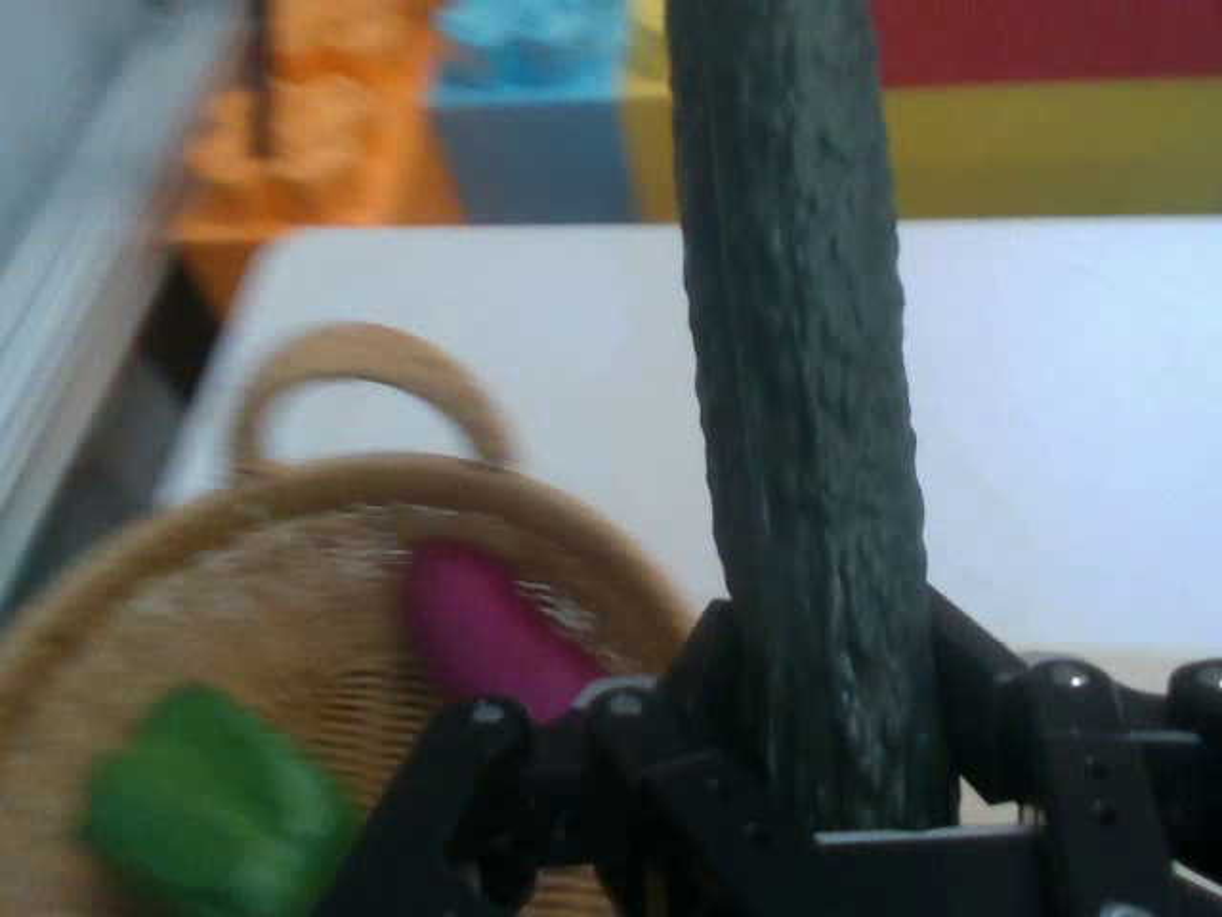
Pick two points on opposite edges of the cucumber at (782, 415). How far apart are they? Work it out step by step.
True size ≈ 2.8 cm
Edge pixels: (702, 423), (907, 403)
Size in the image = √((907 - 702)² + (423 - 403)²) = 206 px
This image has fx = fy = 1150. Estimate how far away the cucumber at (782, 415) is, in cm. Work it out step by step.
Distance from the camera = focal length · true size / size in the image = 1150 · 2.8 / 206 = 15.6 cm
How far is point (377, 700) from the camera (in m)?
0.424
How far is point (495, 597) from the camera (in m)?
0.404
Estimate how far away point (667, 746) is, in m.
0.125
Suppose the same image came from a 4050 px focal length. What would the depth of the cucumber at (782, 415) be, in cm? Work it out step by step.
Distance from the camera = focal length · true size / size in the image = 4050 · 2.8 / 206 = 55.0 cm
